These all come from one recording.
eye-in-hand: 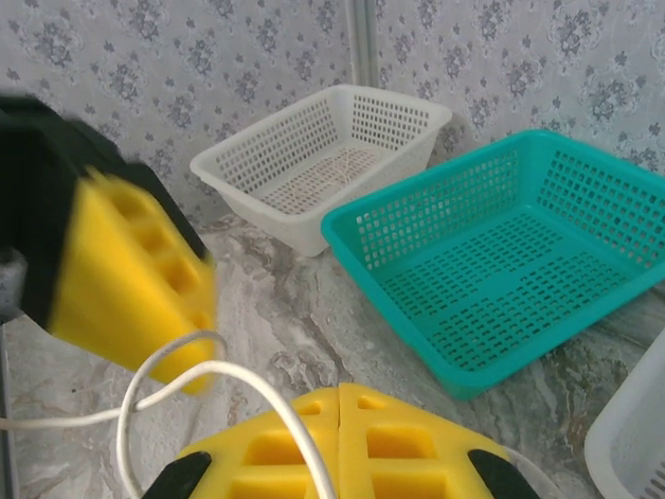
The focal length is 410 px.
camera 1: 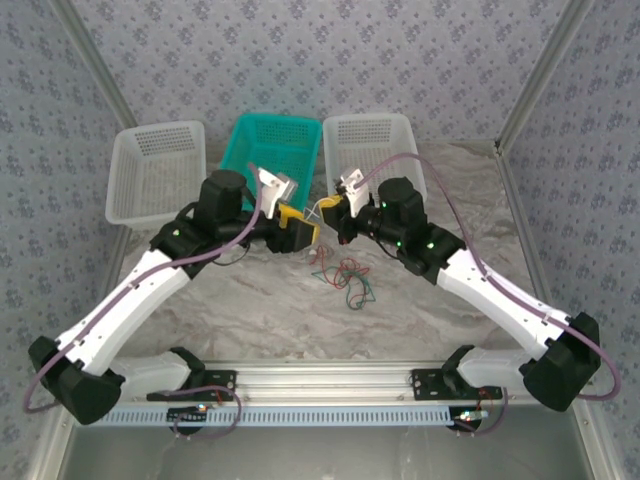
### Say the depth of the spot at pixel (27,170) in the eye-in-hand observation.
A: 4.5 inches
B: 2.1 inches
A

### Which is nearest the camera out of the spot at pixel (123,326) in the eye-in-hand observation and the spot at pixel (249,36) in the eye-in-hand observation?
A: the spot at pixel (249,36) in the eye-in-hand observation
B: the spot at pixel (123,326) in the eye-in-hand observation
B

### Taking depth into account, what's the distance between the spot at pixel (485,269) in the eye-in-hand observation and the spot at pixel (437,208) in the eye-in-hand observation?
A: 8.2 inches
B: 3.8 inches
B

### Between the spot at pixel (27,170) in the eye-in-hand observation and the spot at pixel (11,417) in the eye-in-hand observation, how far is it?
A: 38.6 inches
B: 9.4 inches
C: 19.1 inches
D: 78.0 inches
C

